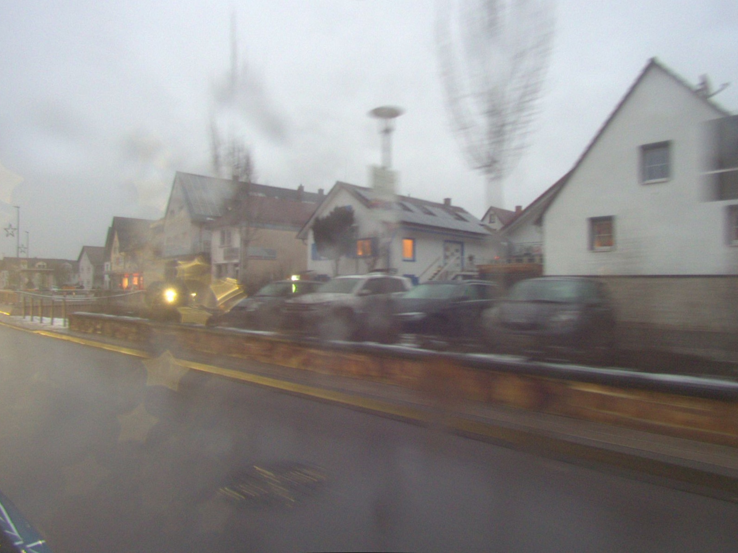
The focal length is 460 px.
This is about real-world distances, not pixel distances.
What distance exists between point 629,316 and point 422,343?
300 centimetres

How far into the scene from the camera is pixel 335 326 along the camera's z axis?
688 cm

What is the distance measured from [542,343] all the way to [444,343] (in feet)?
4.02

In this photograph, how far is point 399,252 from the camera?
28.0 m

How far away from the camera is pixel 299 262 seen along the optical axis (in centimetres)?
4105

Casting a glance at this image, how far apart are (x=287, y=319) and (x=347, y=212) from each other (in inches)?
792

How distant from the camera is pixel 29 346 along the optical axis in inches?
445

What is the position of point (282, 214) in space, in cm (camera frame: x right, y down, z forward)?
(-790, -553, 4176)

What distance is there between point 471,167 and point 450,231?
83.1 ft

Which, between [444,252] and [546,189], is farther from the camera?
[546,189]

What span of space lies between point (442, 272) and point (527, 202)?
10662 mm

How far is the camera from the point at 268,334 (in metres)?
7.85

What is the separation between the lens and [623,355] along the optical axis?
15.2ft

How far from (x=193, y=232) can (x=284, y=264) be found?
34.4 ft

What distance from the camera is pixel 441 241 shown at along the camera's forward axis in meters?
30.9

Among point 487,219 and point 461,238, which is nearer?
point 461,238

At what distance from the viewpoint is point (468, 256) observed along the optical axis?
109 feet

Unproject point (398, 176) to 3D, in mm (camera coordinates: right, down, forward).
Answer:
(554, -1844, 8749)

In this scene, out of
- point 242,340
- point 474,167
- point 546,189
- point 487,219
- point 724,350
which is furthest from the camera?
point 487,219

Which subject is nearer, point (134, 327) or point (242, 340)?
point (242, 340)

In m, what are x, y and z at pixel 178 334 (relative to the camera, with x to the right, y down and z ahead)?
(-3.96, 1.18, 9.51)

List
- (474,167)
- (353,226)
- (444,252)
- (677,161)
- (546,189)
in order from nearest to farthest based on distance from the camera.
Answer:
(474,167), (677,161), (353,226), (444,252), (546,189)

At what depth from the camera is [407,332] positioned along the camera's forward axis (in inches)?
280
